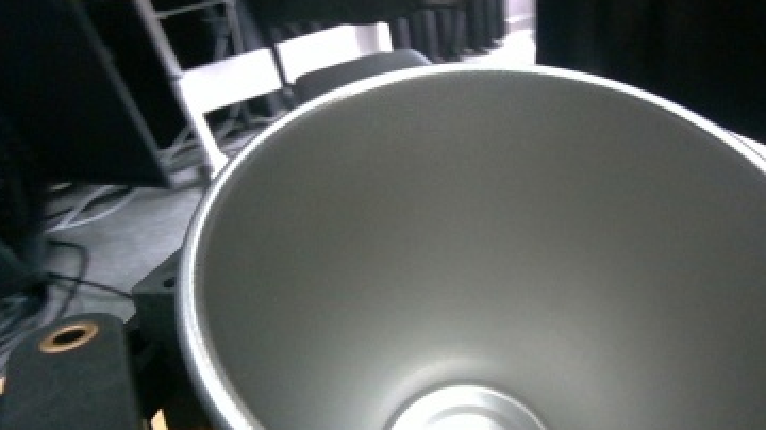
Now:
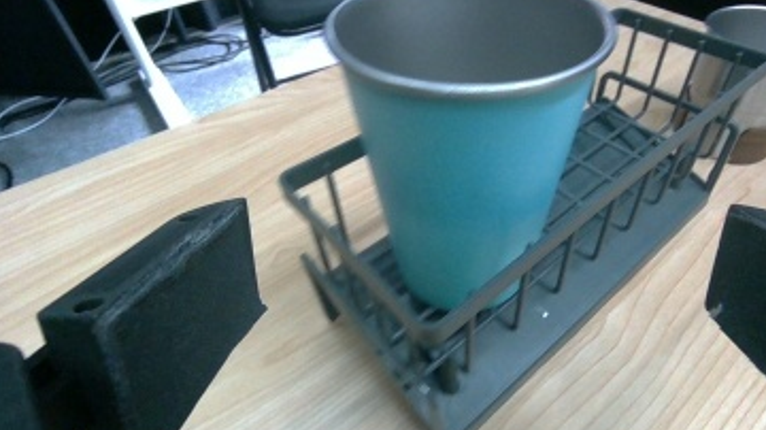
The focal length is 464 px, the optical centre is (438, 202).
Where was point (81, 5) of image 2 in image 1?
[161, 101]
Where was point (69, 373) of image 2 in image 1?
on the gripper
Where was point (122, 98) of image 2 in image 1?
[190, 183]
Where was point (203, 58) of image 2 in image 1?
hidden
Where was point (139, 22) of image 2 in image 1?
[207, 115]
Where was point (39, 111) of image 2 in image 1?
[118, 196]
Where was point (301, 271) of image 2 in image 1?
out of view
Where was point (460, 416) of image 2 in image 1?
out of view
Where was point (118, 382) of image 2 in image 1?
on the gripper
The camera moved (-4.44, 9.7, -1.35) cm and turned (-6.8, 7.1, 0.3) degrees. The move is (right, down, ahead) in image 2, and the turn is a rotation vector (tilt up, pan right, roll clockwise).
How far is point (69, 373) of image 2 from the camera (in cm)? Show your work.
Match in image 1: it moves with the camera, so can't triangulate
Depth ~ 5.5 cm
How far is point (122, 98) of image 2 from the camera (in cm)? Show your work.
Match in image 1: (190, 183)
Lens distortion: small
Corrected for the turn = (190, 183) rotated by (6.8, -7.1, -0.3) degrees = (106, 125)
Parallax in y = 125 - 98 = 27 px
Pixels from centre = 125 - 202 = -77 px
Depth = (focal length * move down - pixels from centre * move ahead) / parallax = (464 * 9.7 - (-77) * (-1.35)) / 27 = (4500.8 - 103.95) / 27 = 4396.85 / 27 = 162.8 cm
